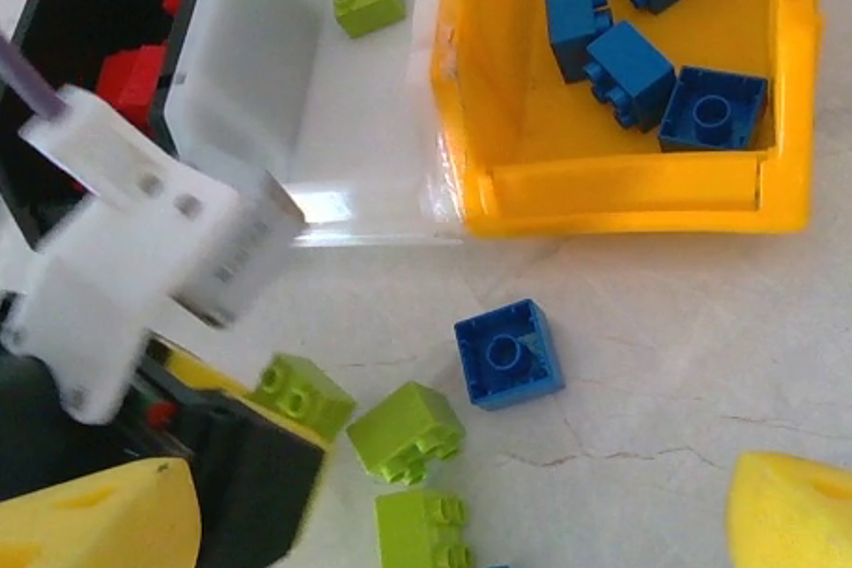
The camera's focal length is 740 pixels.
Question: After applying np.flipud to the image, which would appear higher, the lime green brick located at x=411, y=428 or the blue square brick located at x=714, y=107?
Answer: the lime green brick

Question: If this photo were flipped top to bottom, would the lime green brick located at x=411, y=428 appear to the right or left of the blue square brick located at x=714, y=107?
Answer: left

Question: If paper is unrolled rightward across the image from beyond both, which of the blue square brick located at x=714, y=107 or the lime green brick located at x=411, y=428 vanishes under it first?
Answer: the lime green brick

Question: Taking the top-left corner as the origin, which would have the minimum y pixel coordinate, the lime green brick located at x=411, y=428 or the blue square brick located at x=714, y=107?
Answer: the blue square brick

